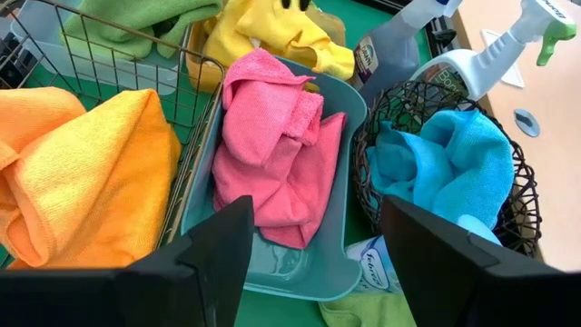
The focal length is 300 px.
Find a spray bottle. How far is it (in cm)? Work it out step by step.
Pixel: (386, 54)
Edge pixels: (390, 20), (419, 59)
Span in the image = √((419 − 390)² + (59 − 20)²) = 49 px
True span ≈ 7.7 cm
Depth = focal length × true span / span in the image = 300 × 7.7 / 49 = 47.1 cm
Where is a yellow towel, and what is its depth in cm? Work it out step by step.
Pixel: (257, 19)
Edge pixels: (205, 26), (330, 41)
Span in the image = √((330 − 205)² + (41 − 26)²) = 126 px
True span ≈ 19.4 cm
Depth = focal length × true span / span in the image = 300 × 19.4 / 126 = 46.2 cm
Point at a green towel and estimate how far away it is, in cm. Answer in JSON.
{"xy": [361, 310], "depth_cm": 40.4}
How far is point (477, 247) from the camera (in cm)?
6.6
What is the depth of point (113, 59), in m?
0.356
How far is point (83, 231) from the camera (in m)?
0.284
